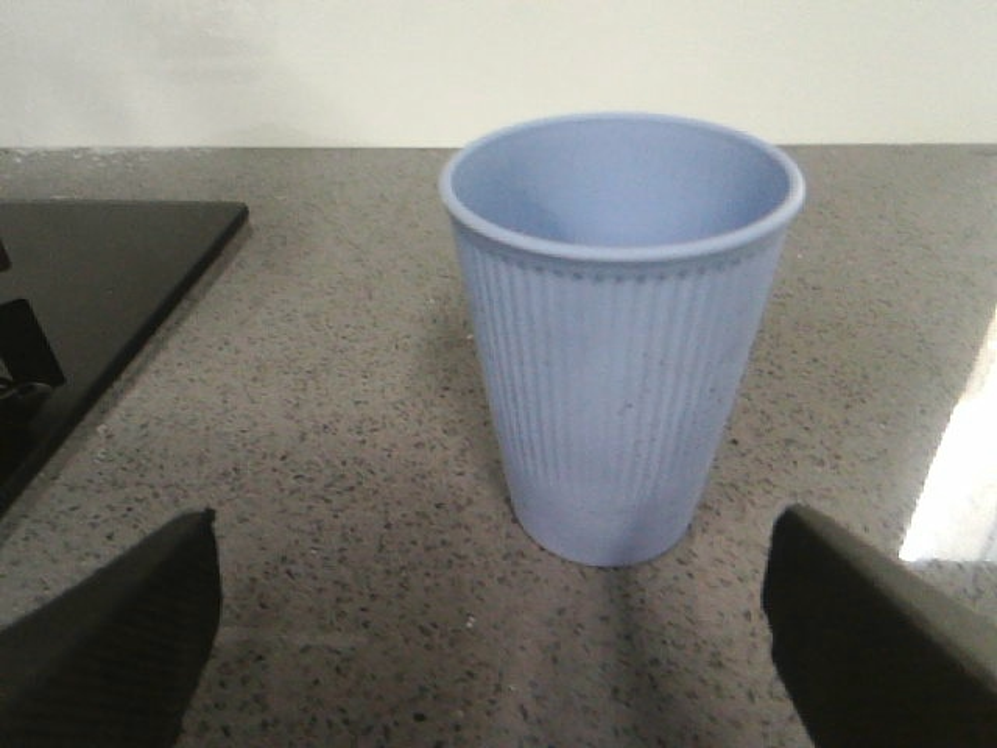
the light blue ribbed cup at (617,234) left or right of hand	Right
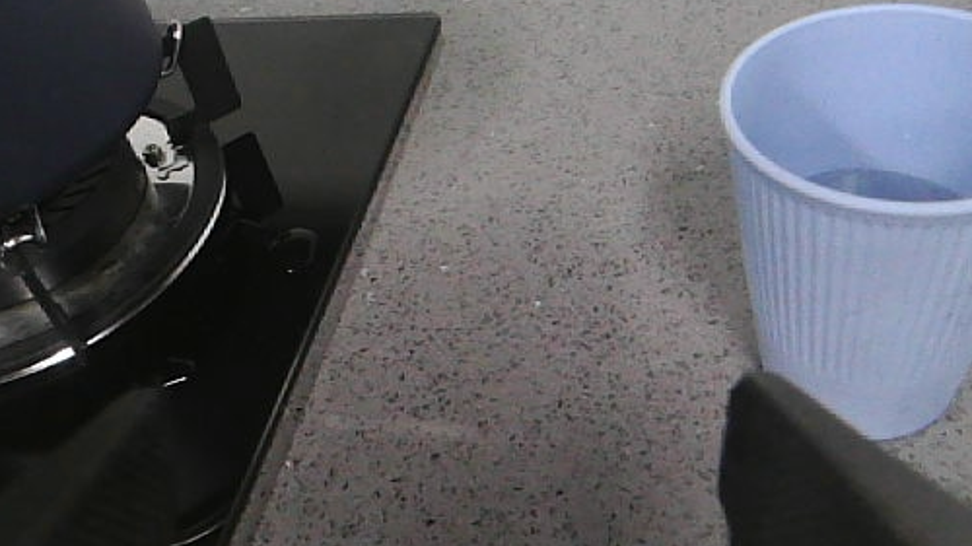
the light blue ribbed cup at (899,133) left or right of hand	Right
